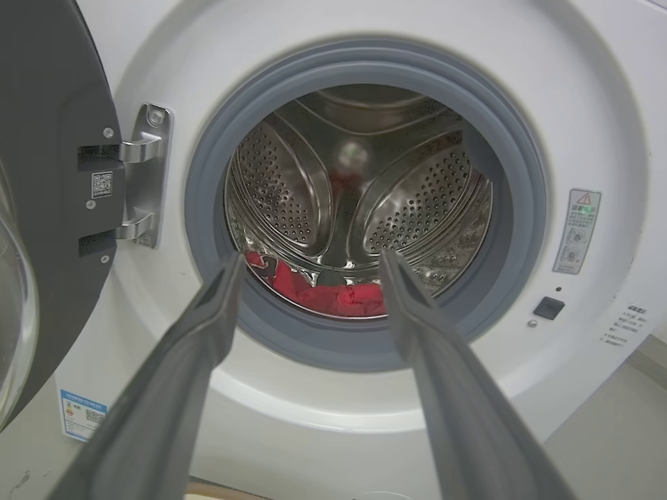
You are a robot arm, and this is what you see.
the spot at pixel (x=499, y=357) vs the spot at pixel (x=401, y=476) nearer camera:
the spot at pixel (x=499, y=357)
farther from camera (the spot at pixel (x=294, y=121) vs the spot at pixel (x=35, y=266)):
the spot at pixel (x=294, y=121)
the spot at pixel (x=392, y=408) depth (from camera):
441 millimeters
